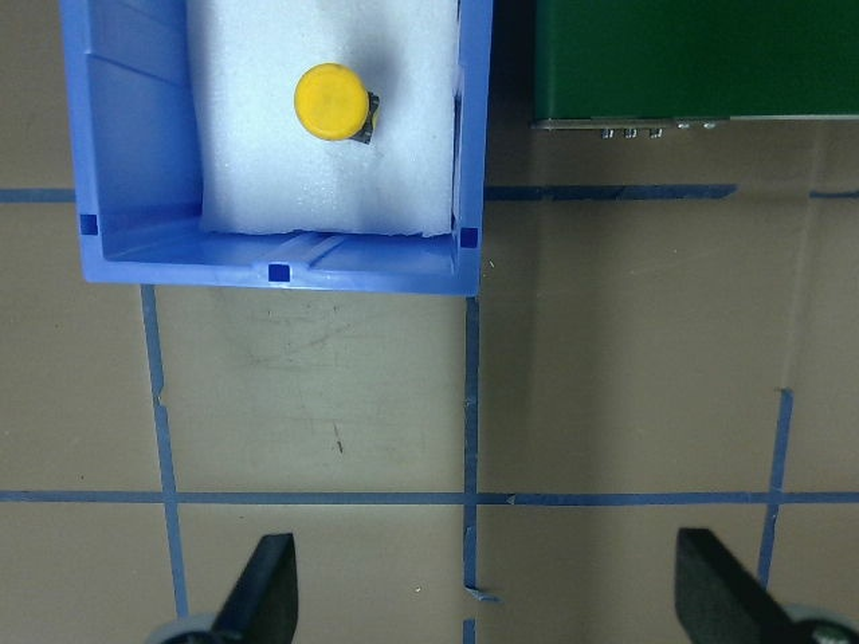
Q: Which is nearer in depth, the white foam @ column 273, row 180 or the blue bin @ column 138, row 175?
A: The closer one is the blue bin.
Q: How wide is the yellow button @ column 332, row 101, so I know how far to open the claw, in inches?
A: Just about 1.5 in.
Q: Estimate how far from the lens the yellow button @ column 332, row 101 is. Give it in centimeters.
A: Close to 32.5 cm.
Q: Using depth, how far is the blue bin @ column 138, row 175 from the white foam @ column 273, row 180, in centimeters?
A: Roughly 8.8 cm in a straight line.
